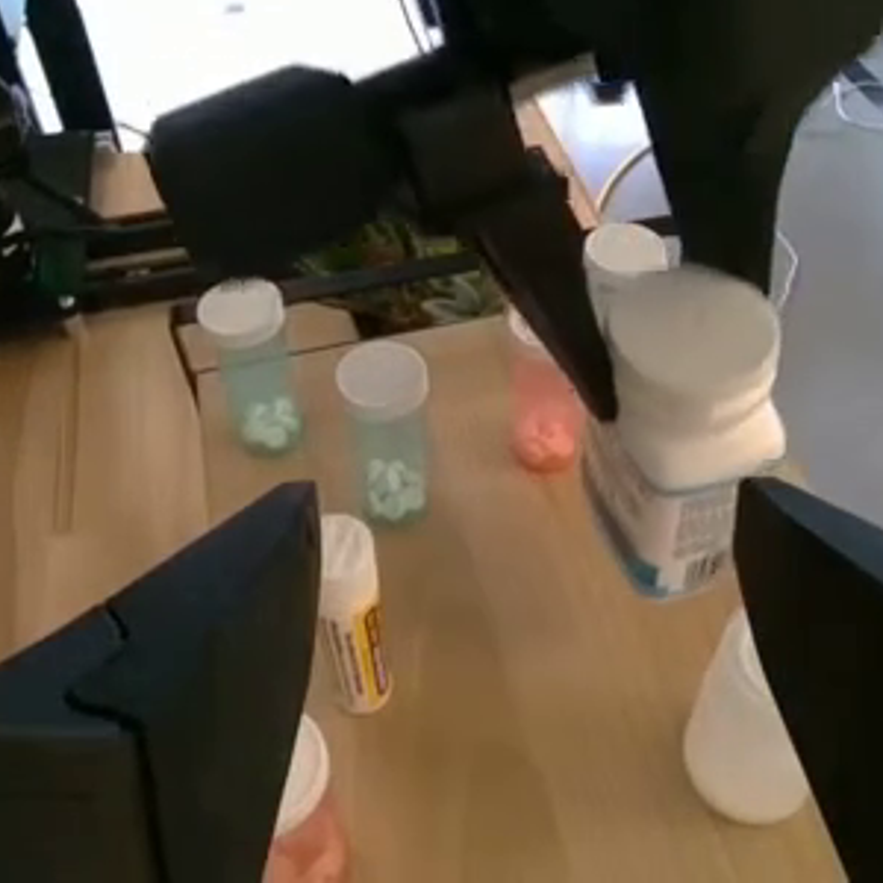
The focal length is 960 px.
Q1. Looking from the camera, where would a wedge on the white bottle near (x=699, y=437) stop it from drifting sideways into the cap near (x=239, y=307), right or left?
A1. Left.

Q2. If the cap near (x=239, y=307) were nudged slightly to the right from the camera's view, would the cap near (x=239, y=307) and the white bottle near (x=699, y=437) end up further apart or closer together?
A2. Closer together.

